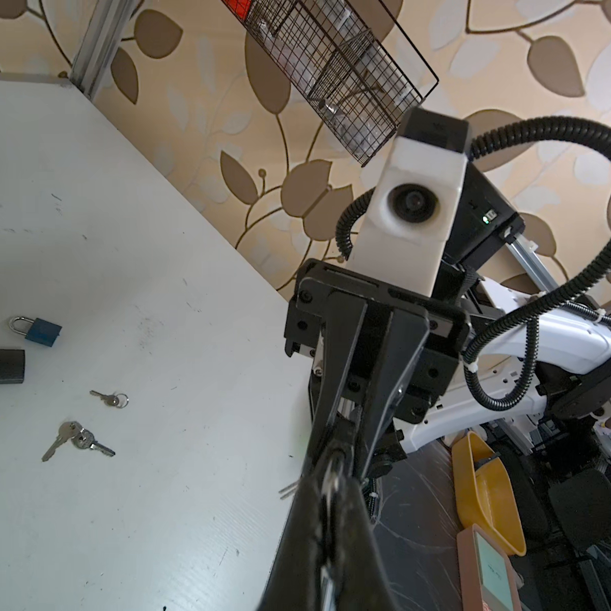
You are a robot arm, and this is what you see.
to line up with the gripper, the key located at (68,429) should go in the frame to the right.
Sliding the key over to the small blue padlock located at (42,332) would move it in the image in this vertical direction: up.
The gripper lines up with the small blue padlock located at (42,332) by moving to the left.
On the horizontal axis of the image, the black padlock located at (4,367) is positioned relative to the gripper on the left.
